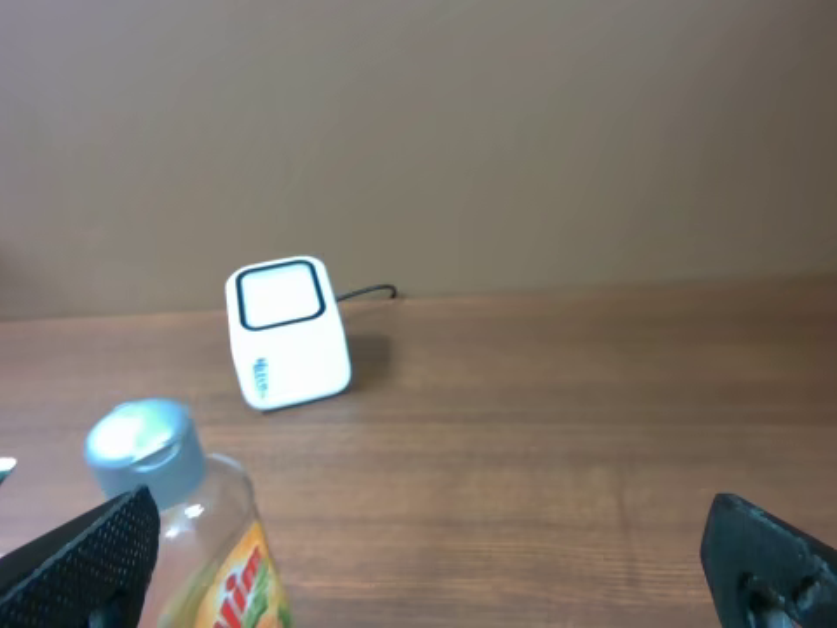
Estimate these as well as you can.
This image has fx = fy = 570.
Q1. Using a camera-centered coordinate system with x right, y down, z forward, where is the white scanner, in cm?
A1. (-12.2, -0.1, 47.2)

